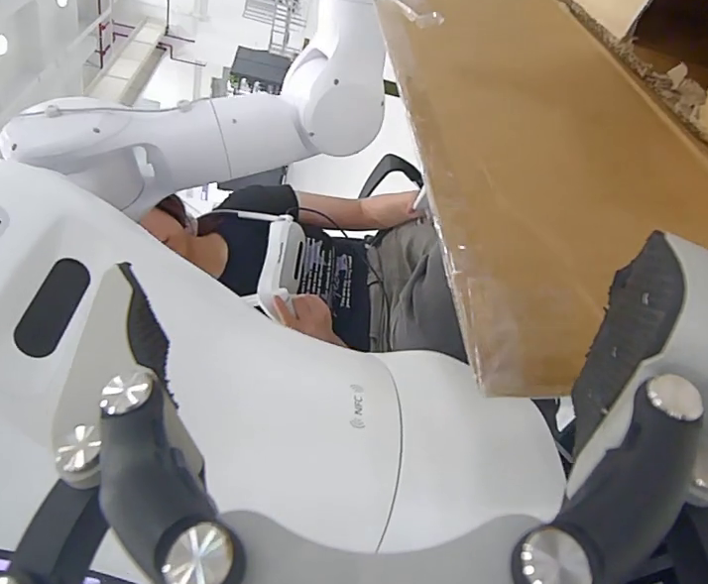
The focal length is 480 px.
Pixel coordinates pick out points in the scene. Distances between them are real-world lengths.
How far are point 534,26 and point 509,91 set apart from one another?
0.073 meters

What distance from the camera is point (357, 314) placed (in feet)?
3.207

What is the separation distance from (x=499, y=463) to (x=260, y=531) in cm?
37.6

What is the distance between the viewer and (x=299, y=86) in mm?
512

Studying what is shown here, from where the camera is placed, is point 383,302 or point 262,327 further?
point 383,302

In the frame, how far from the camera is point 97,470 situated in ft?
0.271

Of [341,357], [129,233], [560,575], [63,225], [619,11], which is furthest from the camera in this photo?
[341,357]

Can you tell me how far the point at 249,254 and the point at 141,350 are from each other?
0.847 meters

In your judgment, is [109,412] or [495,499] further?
[495,499]

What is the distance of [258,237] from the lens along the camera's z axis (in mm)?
931

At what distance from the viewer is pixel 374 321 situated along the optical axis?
0.977m

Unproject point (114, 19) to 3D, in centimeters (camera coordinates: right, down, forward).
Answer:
(-330.4, -369.2, 620.6)

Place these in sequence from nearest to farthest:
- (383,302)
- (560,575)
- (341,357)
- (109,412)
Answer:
(560,575), (109,412), (341,357), (383,302)

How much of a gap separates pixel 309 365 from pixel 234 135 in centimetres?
27.0

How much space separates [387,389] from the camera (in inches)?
16.50

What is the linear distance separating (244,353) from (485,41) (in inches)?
10.74

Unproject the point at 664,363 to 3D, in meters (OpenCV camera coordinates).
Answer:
(0.051, 0.012, 0.074)

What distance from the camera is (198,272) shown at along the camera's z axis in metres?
0.400

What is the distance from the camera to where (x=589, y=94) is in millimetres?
210

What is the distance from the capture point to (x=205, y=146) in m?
0.503

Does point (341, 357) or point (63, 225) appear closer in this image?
point (63, 225)

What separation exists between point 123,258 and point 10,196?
0.252ft

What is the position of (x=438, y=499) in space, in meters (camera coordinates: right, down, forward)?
(0.063, 0.158, 0.370)
